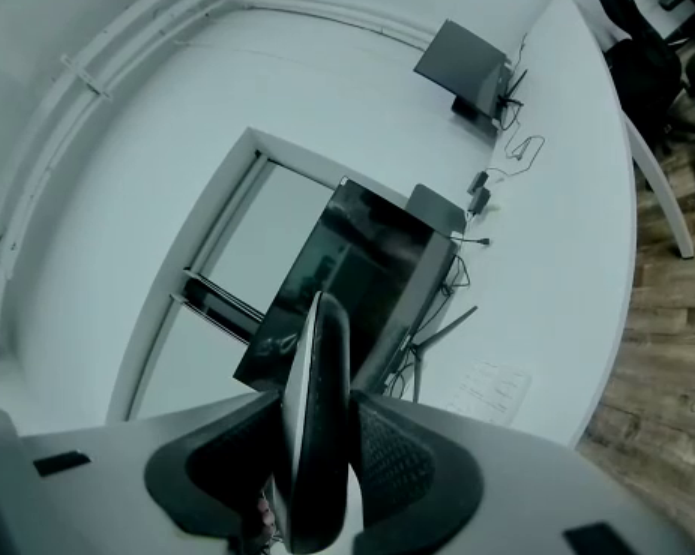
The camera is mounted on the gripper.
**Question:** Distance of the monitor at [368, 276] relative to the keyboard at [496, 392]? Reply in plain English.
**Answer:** Straight line: 368 mm.

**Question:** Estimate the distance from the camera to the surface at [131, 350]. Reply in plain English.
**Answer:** I'd estimate 723 mm.

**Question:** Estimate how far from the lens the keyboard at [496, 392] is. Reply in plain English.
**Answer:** It's 351 mm away.

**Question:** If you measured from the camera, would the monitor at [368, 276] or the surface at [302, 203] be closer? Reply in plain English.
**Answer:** The monitor at [368, 276].

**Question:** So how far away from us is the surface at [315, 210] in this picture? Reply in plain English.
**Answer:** Maybe 1016 mm.

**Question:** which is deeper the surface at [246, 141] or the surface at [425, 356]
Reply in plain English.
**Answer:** The surface at [246, 141], by depth.

